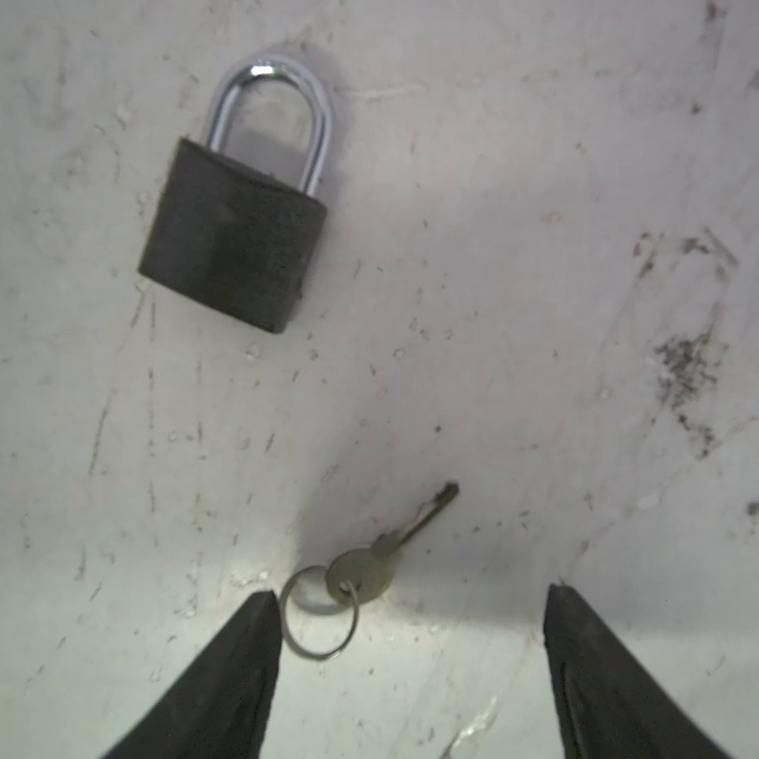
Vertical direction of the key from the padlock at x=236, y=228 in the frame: down
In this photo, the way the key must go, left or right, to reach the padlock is left.
